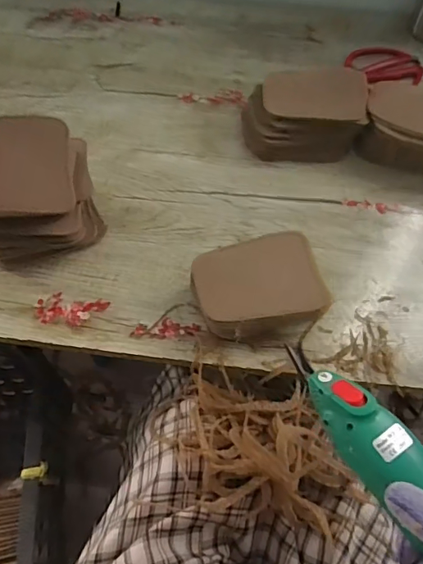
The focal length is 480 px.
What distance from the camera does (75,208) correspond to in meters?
0.47

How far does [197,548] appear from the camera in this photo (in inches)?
15.85

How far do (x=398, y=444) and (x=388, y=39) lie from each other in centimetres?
66.0

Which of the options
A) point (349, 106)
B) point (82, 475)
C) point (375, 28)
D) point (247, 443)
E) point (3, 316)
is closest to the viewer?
point (247, 443)

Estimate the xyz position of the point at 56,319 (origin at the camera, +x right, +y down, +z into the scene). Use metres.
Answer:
(-0.154, 0.037, 0.476)

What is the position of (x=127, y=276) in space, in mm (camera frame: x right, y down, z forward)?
(-89, -6, 507)

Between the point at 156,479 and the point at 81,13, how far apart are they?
0.69 m

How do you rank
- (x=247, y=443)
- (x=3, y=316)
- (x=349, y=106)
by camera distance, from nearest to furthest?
1. (x=247, y=443)
2. (x=3, y=316)
3. (x=349, y=106)

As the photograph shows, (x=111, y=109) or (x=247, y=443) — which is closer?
(x=247, y=443)

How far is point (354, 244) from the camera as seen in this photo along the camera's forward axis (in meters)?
0.54

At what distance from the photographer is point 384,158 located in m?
0.58

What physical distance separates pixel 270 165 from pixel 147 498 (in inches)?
15.79

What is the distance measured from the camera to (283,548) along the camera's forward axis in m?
0.42

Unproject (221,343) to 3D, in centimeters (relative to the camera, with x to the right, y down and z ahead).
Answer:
(1.0, 6.0, 46.5)

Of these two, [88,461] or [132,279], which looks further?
[88,461]

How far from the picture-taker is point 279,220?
1.798 ft

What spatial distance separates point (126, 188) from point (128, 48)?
26.7 centimetres

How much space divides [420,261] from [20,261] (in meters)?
0.43

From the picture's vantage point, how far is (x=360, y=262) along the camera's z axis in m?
0.53

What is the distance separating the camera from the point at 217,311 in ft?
1.43

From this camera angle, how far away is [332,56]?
70.1 cm

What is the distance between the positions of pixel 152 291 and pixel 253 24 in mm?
495

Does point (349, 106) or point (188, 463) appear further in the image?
point (349, 106)
